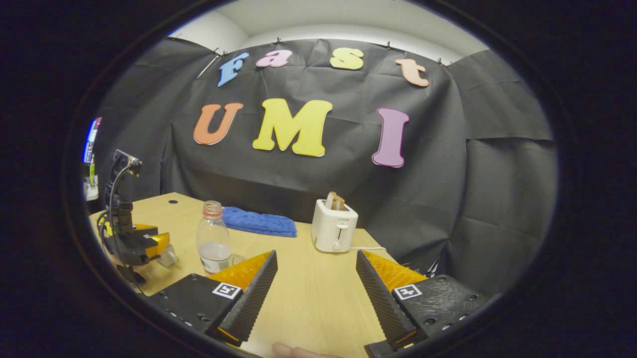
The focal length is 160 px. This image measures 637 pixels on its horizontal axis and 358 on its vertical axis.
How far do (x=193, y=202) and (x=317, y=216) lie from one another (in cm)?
73.7

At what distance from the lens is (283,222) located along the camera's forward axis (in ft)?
2.20

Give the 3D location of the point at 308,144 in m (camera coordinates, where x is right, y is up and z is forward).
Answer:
(-0.049, 0.194, 0.708)

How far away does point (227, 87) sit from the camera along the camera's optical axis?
771mm

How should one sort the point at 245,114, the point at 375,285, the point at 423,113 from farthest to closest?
1. the point at 245,114
2. the point at 423,113
3. the point at 375,285

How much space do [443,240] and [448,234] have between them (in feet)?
0.13

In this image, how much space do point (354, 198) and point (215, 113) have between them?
1018 mm

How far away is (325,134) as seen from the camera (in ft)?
2.28

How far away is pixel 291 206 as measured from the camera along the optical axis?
0.75 metres

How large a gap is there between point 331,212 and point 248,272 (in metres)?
0.41

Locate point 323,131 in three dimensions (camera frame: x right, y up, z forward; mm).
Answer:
(17, 264, 696)

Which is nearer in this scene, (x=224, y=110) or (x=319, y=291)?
(x=319, y=291)

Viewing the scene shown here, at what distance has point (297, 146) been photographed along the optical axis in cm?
71.6

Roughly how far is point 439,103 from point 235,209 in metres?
1.19

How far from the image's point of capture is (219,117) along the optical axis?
77.2cm

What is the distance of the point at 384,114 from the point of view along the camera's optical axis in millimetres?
608

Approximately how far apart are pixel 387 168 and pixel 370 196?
6.40 inches

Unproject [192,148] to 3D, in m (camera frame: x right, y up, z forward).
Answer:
(-0.819, 0.247, 0.767)

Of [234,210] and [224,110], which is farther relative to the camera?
[224,110]

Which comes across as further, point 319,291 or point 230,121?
point 230,121

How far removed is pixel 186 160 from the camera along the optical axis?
30.36 inches

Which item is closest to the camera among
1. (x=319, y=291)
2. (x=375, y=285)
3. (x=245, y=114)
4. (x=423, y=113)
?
(x=375, y=285)

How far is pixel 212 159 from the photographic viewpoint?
0.76 meters
